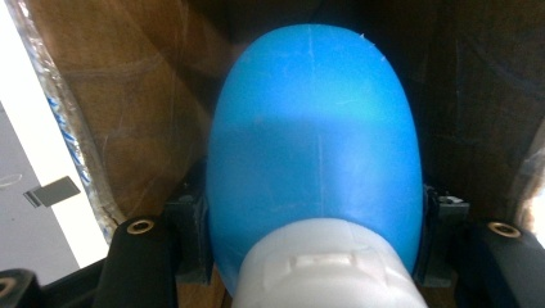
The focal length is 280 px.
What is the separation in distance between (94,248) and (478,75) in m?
0.368

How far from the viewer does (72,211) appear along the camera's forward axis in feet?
0.953

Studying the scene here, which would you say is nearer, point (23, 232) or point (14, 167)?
point (14, 167)

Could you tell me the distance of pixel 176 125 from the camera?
103 mm

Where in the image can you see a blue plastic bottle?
(314,128)

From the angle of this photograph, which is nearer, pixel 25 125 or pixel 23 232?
pixel 25 125

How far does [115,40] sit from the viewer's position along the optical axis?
0.072 m

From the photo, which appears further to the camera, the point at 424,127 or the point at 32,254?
the point at 32,254

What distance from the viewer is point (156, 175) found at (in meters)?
0.081

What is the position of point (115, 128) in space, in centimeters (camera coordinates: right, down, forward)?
(-4.0, -0.6, 7.0)

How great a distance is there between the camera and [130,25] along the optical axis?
0.257 feet

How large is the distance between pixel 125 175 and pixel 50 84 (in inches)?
1.07

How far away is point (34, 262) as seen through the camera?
0.330m

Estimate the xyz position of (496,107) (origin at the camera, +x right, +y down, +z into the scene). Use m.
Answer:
(0.055, -0.012, 0.068)

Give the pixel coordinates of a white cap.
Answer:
(324, 266)

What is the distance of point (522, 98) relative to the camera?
0.198ft

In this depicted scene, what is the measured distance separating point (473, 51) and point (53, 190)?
1.156 feet

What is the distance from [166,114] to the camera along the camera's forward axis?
9.6 centimetres

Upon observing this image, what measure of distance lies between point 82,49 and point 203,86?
7.4 centimetres
